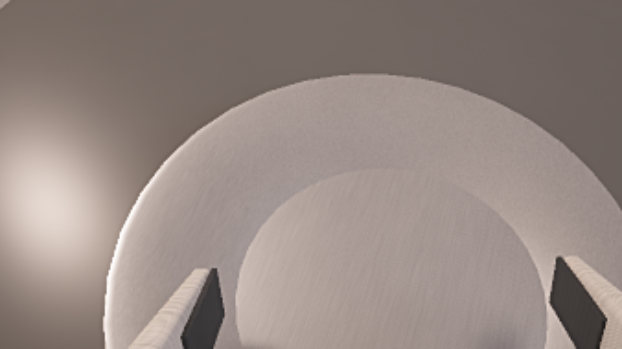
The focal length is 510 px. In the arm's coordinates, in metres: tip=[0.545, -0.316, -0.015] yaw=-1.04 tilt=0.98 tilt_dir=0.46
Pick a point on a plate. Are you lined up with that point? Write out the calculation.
Plate: pixel (383, 333)
Where the gripper would land, going straight down: (380, 315)
Gap right in the image ≈ 0.001 m
Gap up in the image ≈ -0.006 m
Image right, in the arm's axes = (cos(yaw), sin(yaw)) = (cos(-1.04), sin(-1.04)) = (0.506, -0.862)
Image up, in the arm's axes = (-sin(yaw), cos(yaw)) = (0.862, 0.506)
Move = gap right × image right + gap up × image up = 0.001 × (0.506, -0.862) + (-0.006) × (0.862, 0.506) = (-0.005, -0.004) m
Target = tip + move = (0.545, -0.316) + (-0.005, -0.004) = (0.540, -0.320) m
Distance to move = √((-0.005)² + (-0.004)²) = 0.006 m
Lined up (within 0.02 m)? 0.006 < 0.02, so yes
